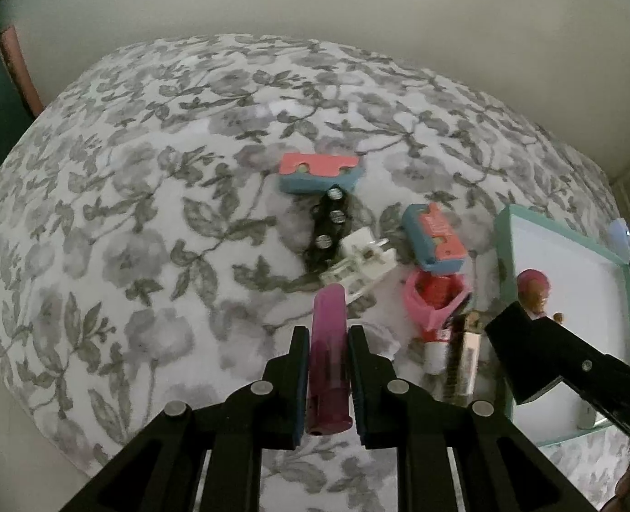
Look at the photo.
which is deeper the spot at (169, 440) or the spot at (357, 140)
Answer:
the spot at (357, 140)
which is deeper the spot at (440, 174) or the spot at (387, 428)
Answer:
the spot at (440, 174)
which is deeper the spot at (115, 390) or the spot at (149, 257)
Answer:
the spot at (149, 257)
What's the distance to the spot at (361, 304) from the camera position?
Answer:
20.8 centimetres
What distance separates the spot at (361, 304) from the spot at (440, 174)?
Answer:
17.0 centimetres
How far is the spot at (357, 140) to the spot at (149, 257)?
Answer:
23.7 centimetres
